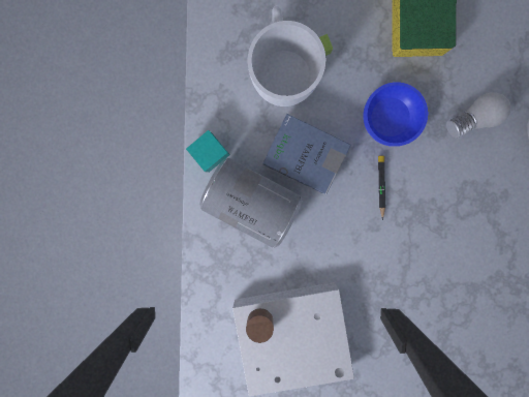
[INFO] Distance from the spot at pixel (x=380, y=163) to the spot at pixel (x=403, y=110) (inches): 3
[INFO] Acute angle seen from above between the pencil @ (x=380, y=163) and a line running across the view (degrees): 88
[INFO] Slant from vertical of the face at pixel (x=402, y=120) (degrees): 90
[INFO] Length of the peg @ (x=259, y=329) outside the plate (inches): 1
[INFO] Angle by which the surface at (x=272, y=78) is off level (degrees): 0
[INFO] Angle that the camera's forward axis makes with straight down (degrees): 3
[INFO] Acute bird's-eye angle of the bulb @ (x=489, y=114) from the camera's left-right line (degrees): 27
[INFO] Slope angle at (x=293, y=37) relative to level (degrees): 86
